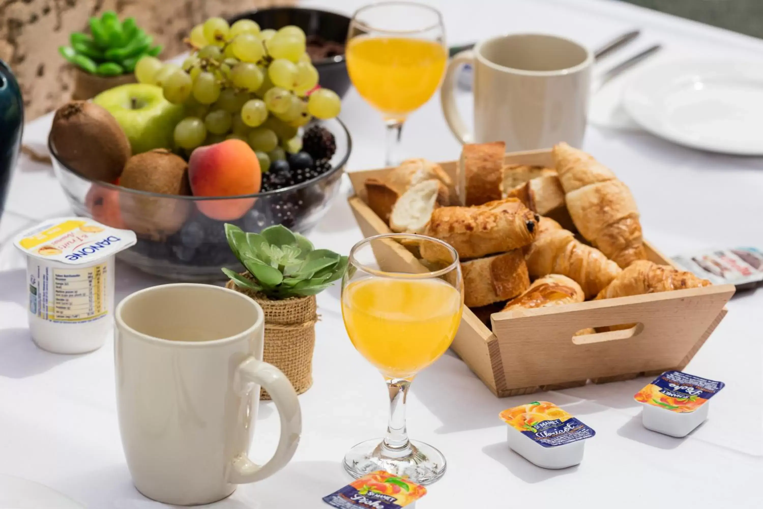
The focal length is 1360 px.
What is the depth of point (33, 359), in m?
0.81
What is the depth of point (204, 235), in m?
0.87
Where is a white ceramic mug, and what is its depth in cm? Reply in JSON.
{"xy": [523, 92], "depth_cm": 102.0}
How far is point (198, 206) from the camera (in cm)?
86.4
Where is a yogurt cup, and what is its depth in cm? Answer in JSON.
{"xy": [71, 281], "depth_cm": 80.2}
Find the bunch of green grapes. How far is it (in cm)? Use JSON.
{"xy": [243, 86], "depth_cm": 94.1}
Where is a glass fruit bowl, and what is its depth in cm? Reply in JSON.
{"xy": [188, 221], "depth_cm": 86.9}
